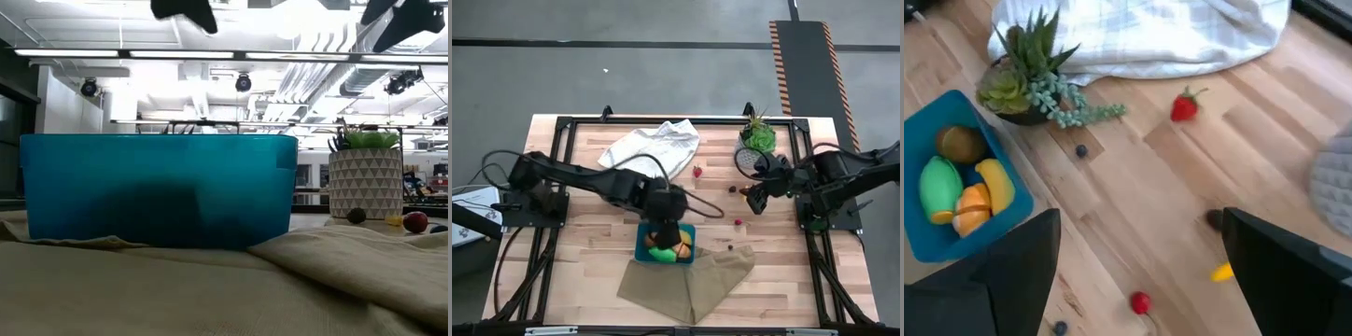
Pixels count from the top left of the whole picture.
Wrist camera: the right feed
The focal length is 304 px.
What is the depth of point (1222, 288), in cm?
31.4
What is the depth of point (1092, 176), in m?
0.381
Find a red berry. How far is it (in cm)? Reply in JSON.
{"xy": [1139, 302], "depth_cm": 31.4}
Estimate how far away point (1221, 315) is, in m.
0.306
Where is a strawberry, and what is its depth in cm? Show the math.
Position in the image: (1184, 108)
Edges: (1175, 98), (1199, 108)
Size in the image = √((1199 − 1175)² + (108 − 98)²) = 26 px
True size ≈ 3.0 cm
Depth = focal length × true size / size in the image = 304 × 3.0 / 26 = 35.1 cm
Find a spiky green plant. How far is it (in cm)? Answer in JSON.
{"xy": [1031, 75], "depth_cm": 35.4}
